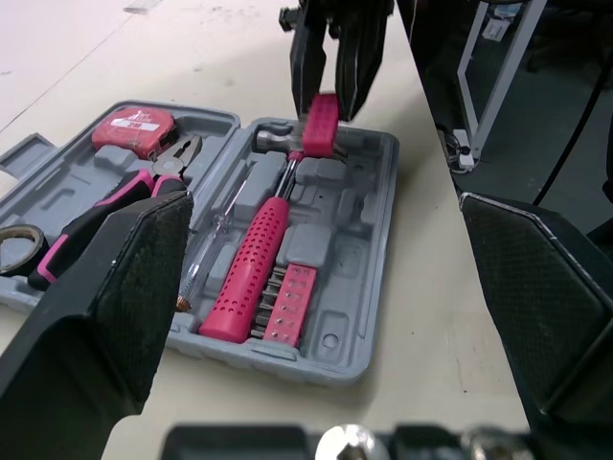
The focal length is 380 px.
Give an estimate of the distance between the point at (421, 269) and the pink studded grip at (251, 262). In centimeters, please.
=> 10.5 cm
From where this photo was taken, how far away is the pink studded grip at (251, 262) in centimeters?
=> 20.6 cm
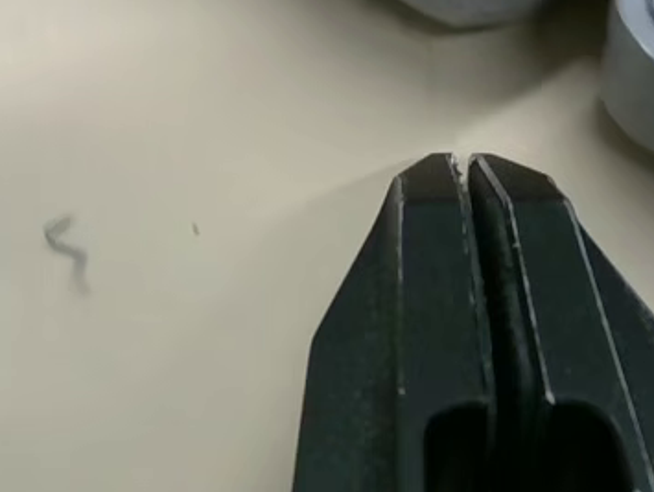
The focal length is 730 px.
Give an estimate of the distance between the point at (616, 295) and the point at (107, 363). In centimeters, please.
=> 6.7 cm
From where this photo was taken, how far away is the point at (525, 432) in centimeters?
=> 5.8 cm
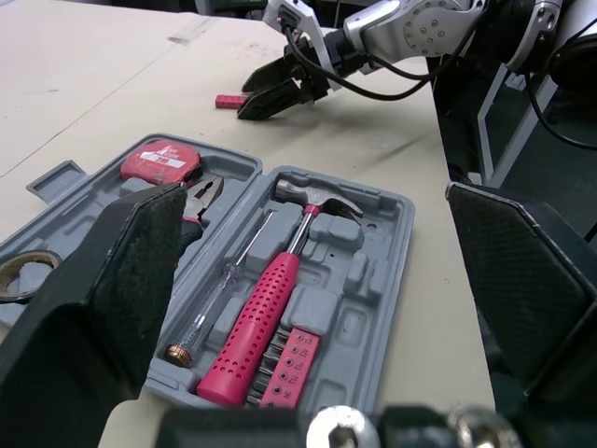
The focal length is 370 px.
Give an estimate of the distance between the point at (162, 401) and the pink hammer at (263, 303). In centimeters, please.
=> 7.4 cm
From where this photo was taken, how far away is the point at (293, 319) in centimeters?
=> 20.2 cm
